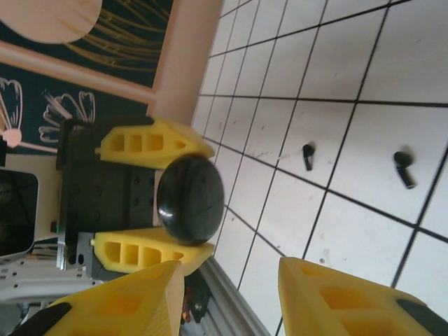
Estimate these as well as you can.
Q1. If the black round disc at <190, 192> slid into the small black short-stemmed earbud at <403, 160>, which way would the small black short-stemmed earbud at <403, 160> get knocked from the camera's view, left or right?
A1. Right

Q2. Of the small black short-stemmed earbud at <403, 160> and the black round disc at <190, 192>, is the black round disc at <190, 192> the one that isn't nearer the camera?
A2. No

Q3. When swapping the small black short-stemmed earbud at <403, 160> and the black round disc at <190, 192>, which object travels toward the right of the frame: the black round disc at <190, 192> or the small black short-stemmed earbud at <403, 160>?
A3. The black round disc

